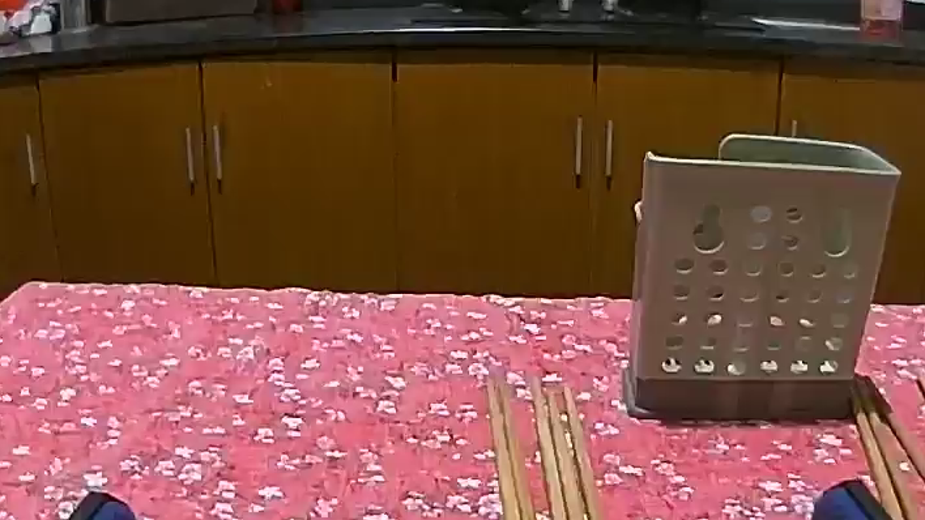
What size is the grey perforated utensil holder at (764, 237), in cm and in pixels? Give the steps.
Real span ≈ 15.8 cm
Edges: (749, 420), (773, 136)
Apparent span = √((773 − 749)² + (420 − 136)²) = 285 px
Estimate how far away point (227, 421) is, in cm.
41.3
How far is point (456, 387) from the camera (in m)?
0.457
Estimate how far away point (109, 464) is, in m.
0.367
